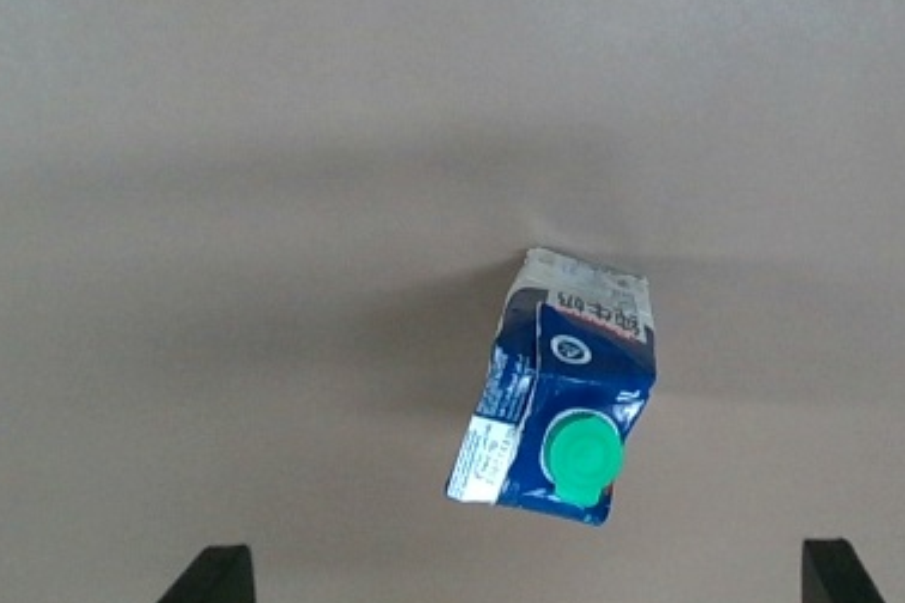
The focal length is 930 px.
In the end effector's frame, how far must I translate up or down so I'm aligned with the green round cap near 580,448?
Down 55 millimetres
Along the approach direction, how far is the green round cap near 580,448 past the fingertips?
200 millimetres
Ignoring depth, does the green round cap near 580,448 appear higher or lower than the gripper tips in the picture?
Higher
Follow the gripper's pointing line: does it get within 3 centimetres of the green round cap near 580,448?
No
